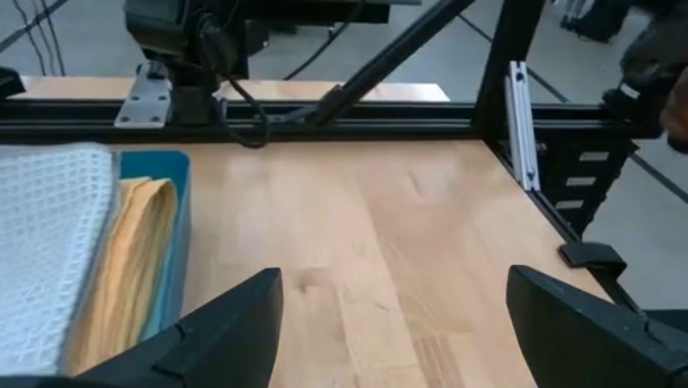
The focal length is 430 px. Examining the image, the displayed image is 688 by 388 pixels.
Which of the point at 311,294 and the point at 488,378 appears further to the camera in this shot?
the point at 311,294

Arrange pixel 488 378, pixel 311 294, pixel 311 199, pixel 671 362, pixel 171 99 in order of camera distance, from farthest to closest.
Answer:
pixel 171 99
pixel 311 199
pixel 311 294
pixel 488 378
pixel 671 362

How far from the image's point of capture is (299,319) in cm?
31.4

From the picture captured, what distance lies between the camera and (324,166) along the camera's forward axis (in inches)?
18.87

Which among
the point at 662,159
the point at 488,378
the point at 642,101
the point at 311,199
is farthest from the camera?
the point at 662,159

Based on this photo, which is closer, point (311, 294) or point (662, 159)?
point (311, 294)

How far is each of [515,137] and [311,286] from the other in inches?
12.12

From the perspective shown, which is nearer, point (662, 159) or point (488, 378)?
point (488, 378)

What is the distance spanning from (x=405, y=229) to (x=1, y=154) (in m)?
0.313

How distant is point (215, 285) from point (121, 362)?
0.285 m

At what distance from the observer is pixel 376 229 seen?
402 millimetres

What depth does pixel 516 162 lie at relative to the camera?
49.3cm

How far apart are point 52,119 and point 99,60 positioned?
230.4cm

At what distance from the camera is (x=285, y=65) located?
2.604 metres

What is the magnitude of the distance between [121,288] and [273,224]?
16.2cm

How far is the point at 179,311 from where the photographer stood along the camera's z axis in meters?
0.301

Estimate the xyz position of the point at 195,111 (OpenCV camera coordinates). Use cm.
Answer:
(-16.7, -9.2, 48.7)

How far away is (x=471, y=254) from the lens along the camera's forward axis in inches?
15.12

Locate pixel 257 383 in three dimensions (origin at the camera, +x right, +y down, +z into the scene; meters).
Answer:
(-0.017, 0.038, 0.086)

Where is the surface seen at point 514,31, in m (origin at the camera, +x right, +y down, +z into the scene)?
(0.191, -0.182, 0.479)

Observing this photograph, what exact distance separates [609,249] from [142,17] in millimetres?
492

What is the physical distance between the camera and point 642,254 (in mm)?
1580

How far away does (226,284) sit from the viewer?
33.5 centimetres
